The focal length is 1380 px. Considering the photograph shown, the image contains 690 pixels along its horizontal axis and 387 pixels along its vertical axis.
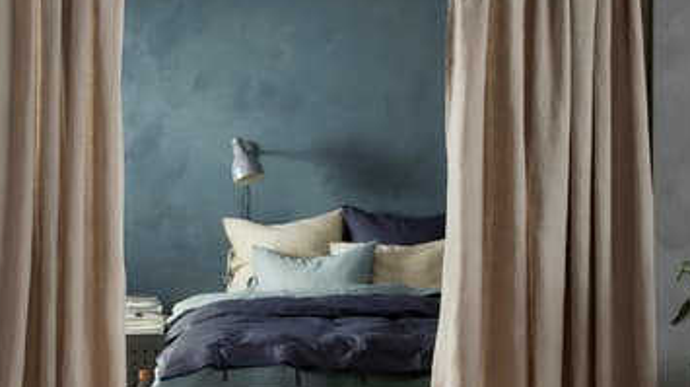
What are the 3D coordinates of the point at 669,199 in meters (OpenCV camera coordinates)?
(1.09, 0.02, 4.62)

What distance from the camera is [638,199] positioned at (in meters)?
4.56

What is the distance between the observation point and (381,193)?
7.70 meters

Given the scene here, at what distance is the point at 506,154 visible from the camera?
4.63 meters

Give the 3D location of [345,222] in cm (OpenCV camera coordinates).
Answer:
(0, 16, 748)

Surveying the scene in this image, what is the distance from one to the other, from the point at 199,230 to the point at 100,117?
9.85 ft

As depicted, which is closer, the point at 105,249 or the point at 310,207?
the point at 105,249

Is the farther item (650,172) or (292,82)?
(292,82)

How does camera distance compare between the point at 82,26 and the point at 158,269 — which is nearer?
the point at 82,26

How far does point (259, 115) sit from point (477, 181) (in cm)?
319

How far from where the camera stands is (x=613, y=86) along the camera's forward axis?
465 centimetres

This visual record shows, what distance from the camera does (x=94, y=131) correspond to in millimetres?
4670

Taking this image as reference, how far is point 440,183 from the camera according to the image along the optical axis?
7.69m

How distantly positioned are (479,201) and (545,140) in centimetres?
30

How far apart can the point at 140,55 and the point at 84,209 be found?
10.2 feet

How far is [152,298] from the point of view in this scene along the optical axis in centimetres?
731

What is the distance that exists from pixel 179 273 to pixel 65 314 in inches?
119

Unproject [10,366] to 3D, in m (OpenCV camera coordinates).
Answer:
(-1.09, 0.57, 4.51)

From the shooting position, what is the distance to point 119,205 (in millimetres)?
4624

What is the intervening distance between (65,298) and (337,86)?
340 cm

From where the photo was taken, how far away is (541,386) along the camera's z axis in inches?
179
